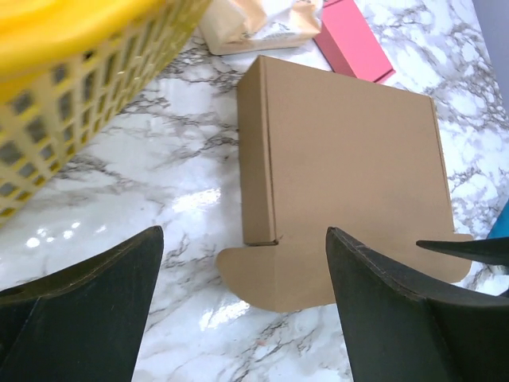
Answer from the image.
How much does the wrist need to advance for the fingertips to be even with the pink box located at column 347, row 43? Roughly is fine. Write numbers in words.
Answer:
Thirteen inches.
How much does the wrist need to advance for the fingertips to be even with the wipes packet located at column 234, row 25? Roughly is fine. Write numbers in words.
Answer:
Ten inches.
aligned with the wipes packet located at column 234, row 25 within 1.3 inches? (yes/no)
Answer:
Yes.
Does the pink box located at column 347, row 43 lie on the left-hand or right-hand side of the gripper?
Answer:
Right.
